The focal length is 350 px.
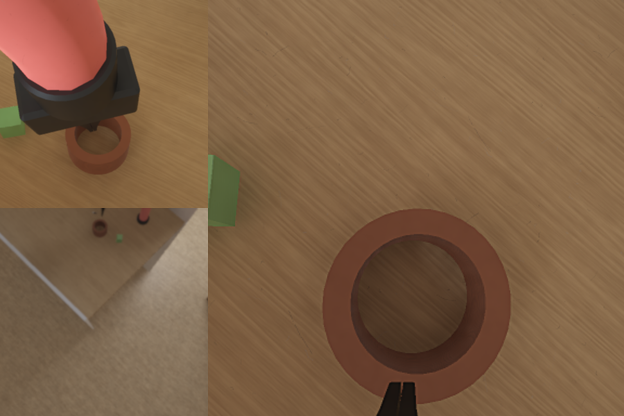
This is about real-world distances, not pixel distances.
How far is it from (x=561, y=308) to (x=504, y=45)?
21.0cm

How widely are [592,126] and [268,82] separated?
251 millimetres

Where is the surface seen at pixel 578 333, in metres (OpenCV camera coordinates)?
(0.116, 0.090, 0.248)

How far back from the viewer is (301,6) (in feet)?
0.895

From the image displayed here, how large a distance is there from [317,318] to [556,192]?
0.638 feet

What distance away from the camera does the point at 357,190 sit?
25.2 cm

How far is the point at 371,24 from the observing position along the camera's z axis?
0.275 m

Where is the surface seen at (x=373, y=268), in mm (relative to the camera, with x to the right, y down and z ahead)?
(-29, 42, 244)

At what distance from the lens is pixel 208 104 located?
254 mm

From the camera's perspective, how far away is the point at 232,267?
0.778 feet

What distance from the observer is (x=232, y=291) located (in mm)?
235

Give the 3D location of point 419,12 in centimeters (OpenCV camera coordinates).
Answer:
(0.3, -15.6, 28.1)

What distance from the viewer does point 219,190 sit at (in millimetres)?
218

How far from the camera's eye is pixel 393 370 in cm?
18.9

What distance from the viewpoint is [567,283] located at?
0.253 m

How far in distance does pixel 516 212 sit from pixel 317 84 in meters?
0.176
